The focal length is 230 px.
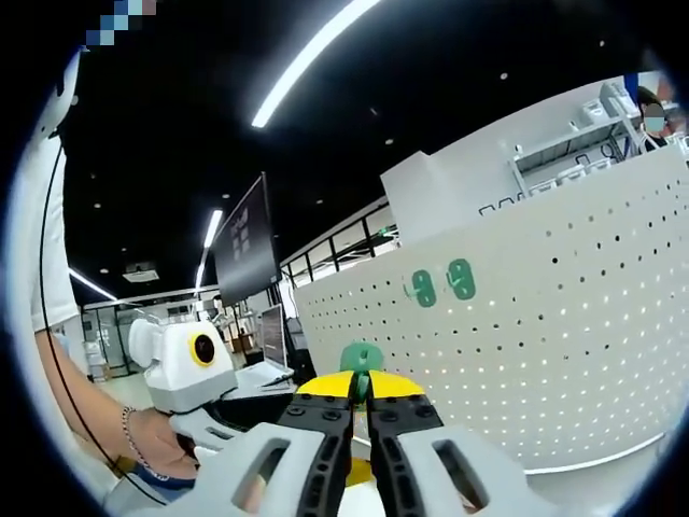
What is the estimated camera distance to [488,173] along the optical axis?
2.183 metres

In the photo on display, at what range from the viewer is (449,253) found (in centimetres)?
23.7

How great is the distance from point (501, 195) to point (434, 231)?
940mm

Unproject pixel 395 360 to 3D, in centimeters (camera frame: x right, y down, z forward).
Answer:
(5.5, 13.8, 30.6)

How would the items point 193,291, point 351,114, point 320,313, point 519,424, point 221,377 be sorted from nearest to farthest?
1. point 221,377
2. point 519,424
3. point 320,313
4. point 351,114
5. point 193,291

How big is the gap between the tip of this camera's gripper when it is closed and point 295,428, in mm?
79

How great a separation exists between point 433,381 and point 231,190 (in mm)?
3136

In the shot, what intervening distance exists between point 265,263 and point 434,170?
8.731ft

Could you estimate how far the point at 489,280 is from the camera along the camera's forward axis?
0.207 m

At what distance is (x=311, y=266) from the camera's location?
5229mm

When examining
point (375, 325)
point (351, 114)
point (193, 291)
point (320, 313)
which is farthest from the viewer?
point (193, 291)

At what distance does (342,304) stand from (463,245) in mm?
220

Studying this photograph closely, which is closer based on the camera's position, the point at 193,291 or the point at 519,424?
the point at 519,424

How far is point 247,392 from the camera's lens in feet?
0.506

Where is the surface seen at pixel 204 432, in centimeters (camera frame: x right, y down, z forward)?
(-9.2, 10.0, 8.5)

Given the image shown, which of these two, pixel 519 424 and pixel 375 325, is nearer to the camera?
pixel 519 424

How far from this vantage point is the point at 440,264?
0.246 meters

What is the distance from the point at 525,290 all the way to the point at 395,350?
0.194 meters

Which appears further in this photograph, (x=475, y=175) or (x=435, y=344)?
(x=475, y=175)

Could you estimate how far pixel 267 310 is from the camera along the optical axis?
36.70 inches

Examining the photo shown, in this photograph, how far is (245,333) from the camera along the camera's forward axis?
403.5 centimetres

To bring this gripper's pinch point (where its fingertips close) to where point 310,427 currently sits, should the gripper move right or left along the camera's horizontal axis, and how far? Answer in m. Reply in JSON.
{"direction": "left", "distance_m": 0.026}

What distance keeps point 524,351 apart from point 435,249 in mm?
156

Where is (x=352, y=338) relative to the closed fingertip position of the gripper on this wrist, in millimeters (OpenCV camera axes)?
(-19, 68, 241)

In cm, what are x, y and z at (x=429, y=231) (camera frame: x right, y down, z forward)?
(88.5, -41.9, 270.1)

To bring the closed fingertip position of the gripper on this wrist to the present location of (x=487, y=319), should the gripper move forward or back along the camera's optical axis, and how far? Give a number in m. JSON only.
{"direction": "forward", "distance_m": 0.084}

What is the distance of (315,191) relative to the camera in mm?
3308
